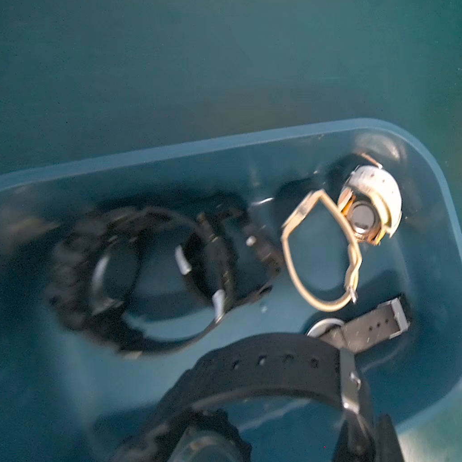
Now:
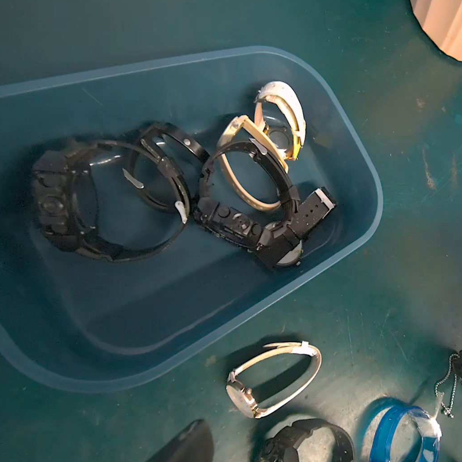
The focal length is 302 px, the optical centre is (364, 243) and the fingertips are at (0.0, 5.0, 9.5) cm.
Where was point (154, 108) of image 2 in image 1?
[223, 177]
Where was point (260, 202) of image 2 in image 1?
[315, 299]
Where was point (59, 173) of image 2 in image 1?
[91, 238]
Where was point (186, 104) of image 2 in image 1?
[263, 171]
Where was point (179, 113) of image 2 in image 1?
[252, 182]
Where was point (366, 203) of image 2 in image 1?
[455, 335]
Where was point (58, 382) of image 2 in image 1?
out of view
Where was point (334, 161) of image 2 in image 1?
[425, 256]
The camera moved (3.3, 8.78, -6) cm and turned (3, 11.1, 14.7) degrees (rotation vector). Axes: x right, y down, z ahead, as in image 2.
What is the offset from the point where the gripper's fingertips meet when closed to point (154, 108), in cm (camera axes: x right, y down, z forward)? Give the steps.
Same point in image 1: (223, 177)
Lens distortion: small
With the camera's turn undone = (223, 177) rotated by (-3, -11.1, -14.7) degrees = (133, 236)
Parallax in y = 236 - 108 = 128 px
Pixels from centre = 236 - 243 = -7 px
Depth = (focal length · move down - pixels from centre · move ahead) / parallax = (302 · 8.78 - (-7) · (-6)) / 128 = (2651.56 - 42) / 128 = 2609.56 / 128 = 20.4 cm
Right of the camera ≈ -14.2 cm
Down from the camera ≈ -8.7 cm
Offset = (right, down, depth) - fingertips = (-14.2, -8.7, 20.4) - (0.0, 5.0, 9.5) = (-14.2, -13.7, 10.9) cm
Would closing now pinch that exact spot? no
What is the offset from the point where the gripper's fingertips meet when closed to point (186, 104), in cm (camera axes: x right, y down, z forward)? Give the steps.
Same point in image 1: (263, 171)
Lens distortion: small
With the camera's turn undone = (263, 171) rotated by (-3, -11.1, -14.7) degrees = (180, 220)
Parallax in y = 220 - 104 = 116 px
Pixels from centre = 220 - 243 = -23 px
Depth = (focal length · move down - pixels from centre · move ahead) / parallax = (302 · 8.78 - (-23) · (-6)) / 116 = (2651.56 - 138) / 116 = 2513.56 / 116 = 21.7 cm
Right of the camera ≈ -12.9 cm
Down from the camera ≈ -9.4 cm
Offset = (right, down, depth) - fingertips = (-12.9, -9.4, 21.7) - (0.0, 5.0, 9.5) = (-12.9, -14.4, 12.2) cm
Would closing now pinch that exact spot? no
